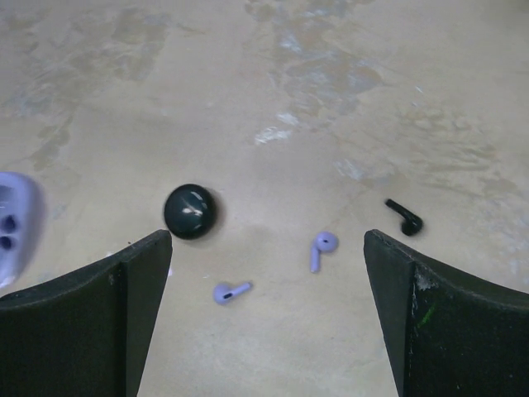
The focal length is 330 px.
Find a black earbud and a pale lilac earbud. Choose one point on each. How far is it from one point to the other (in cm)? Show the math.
Black earbud: pixel (412, 223), depth ≈ 23.5 cm
Pale lilac earbud: pixel (326, 241), depth ≈ 25.3 cm
Gap in the image plane ≈ 6.1 cm
Depth gap = 25.3 − 23.5 = 1.8 cm
Straight-line distance = √(gap in the image plane² + depth gap²) = √(6.1² + 1.8²) = 6.4 cm
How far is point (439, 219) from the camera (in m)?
0.238
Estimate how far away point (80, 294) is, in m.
0.079
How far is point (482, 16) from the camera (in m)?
0.251
